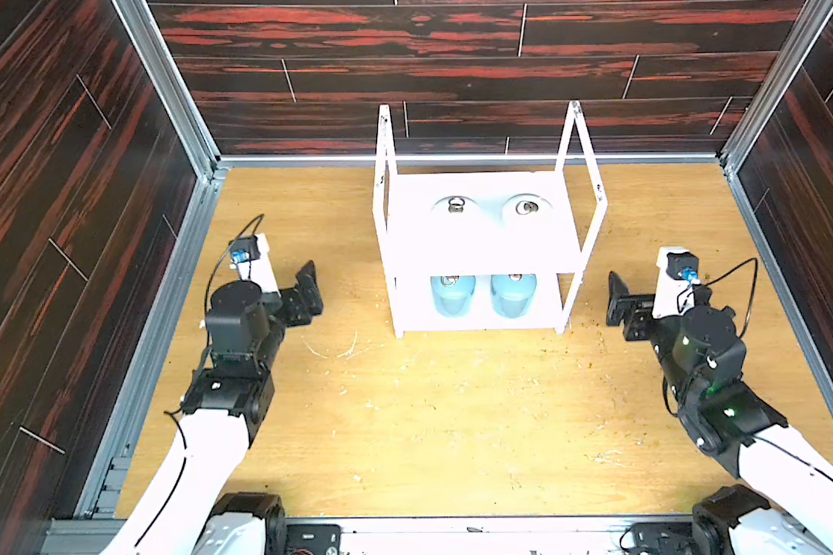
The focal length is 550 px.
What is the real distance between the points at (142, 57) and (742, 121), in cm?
120.7
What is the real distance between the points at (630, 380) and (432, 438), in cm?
34.5
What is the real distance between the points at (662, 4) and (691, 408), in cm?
68.5
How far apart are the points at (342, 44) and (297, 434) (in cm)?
67.8
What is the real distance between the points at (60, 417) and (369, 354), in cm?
45.5
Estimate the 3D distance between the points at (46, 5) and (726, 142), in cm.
129.8
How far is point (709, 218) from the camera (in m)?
1.14
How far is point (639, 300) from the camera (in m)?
0.72
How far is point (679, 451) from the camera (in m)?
0.85
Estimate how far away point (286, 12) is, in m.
0.96
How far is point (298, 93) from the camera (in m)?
1.12
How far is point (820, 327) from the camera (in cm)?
98.4
